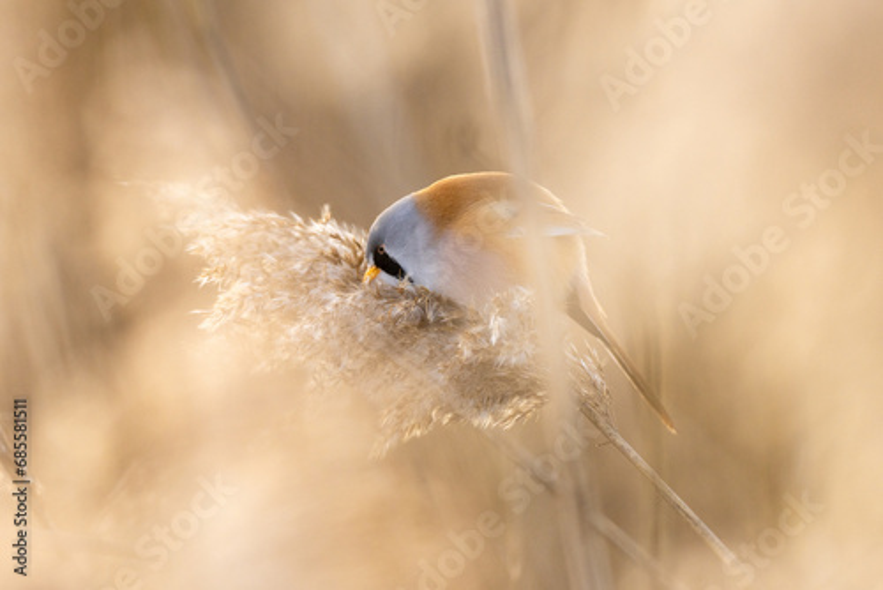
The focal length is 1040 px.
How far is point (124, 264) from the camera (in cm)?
37.4
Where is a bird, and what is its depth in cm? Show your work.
Position in the image: (493, 253)
Edge pixels: (391, 207), (673, 423)
Size in pixels = √((673 - 391)² + (423 - 207)²) = 355 px
True size ≈ 11.5 cm
Distance from the camera = focal length · true size / size in pixels = 1040 · 11.5 / 355 = 33.7 cm
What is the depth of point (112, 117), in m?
0.383
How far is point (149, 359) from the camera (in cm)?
36.2
